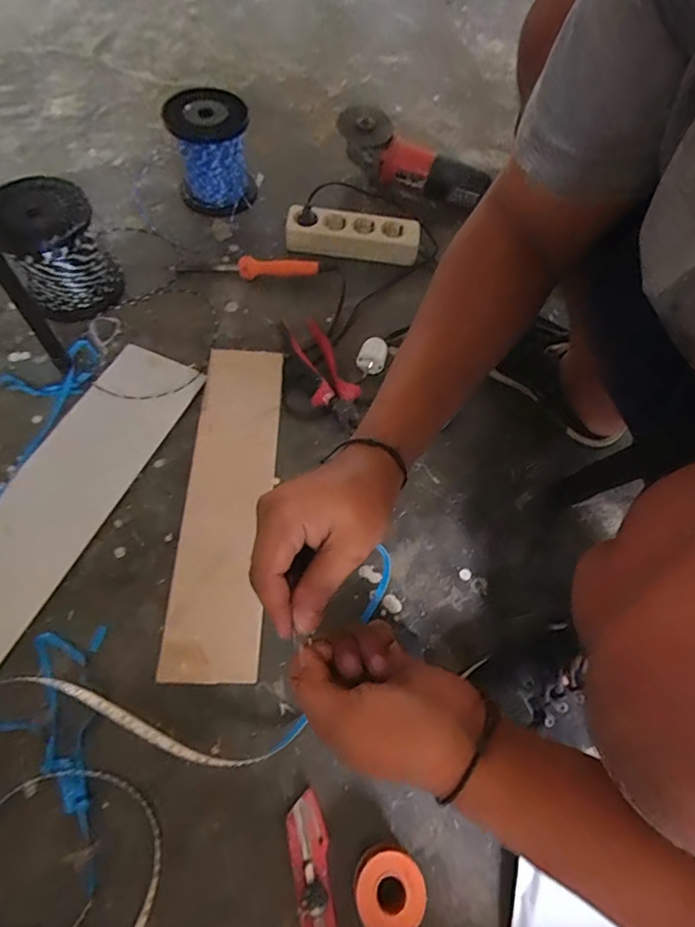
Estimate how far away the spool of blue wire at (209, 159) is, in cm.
74.1
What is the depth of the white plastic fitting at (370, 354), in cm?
65.1
